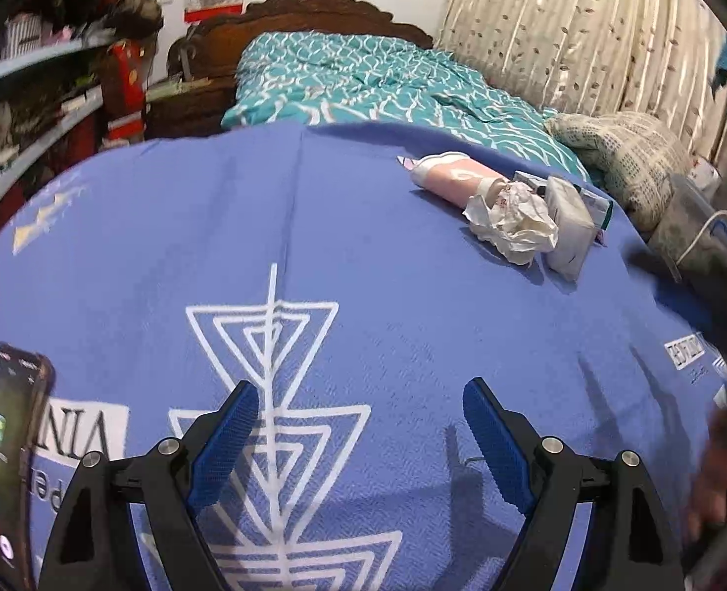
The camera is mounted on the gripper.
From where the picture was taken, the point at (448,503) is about 4.1 in away.
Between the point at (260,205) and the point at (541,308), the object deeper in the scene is the point at (260,205).
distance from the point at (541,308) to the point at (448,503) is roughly 6.4 in
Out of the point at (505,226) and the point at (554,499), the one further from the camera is the point at (505,226).
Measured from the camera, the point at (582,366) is 6.7 in away.
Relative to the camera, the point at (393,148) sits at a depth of 16.3 in.
